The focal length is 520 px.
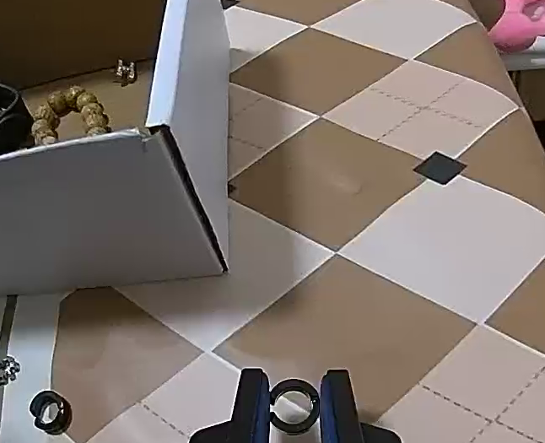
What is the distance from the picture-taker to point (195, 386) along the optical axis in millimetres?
149

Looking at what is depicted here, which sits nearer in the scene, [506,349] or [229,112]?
[506,349]

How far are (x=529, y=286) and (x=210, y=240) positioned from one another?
0.329 feet

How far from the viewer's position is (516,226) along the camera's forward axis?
0.16 m

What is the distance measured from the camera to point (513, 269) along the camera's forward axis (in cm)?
15.4

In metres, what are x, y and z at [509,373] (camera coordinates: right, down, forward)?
(0.070, 0.044, 0.137)

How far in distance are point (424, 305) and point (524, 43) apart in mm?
467

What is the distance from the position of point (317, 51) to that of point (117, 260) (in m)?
0.13

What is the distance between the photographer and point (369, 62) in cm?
21.4

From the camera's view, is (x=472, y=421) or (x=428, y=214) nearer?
(x=472, y=421)

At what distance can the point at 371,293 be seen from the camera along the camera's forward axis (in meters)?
0.16

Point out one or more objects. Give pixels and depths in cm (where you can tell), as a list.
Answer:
- small black ring (295, 407)
- checkered tablecloth (382, 186): 17.9 cm
- open white cardboard box (2, 228): 13.7 cm

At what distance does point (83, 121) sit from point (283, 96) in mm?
87

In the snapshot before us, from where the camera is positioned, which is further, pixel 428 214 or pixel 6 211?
pixel 428 214

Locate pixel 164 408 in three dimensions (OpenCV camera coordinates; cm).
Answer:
(-3.3, 5.6, 14.7)

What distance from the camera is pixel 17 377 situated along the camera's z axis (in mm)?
158

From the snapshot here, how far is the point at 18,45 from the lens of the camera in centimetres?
21.5

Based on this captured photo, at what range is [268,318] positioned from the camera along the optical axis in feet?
0.52
